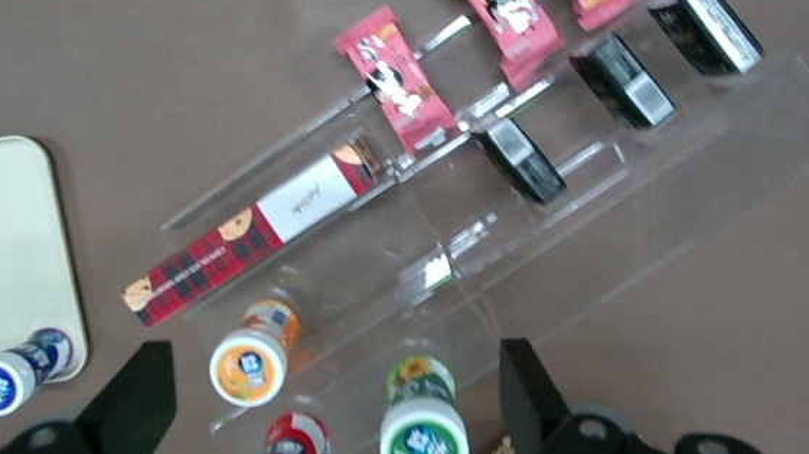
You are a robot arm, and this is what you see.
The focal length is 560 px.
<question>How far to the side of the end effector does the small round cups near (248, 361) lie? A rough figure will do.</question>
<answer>Left 8 centimetres</answer>
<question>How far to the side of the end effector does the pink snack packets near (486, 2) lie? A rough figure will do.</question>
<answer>Right 10 centimetres</answer>
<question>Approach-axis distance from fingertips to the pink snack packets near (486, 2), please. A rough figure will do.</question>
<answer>34 centimetres</answer>
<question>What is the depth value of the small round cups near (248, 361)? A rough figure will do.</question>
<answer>40 centimetres</answer>
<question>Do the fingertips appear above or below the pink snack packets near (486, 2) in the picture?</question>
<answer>Below</answer>
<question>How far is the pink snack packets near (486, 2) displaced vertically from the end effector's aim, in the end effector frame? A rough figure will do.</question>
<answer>Up 14 centimetres</answer>
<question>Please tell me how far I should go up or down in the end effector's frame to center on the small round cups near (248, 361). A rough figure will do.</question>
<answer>Down 13 centimetres</answer>
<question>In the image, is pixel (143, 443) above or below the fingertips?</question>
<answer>Below</answer>
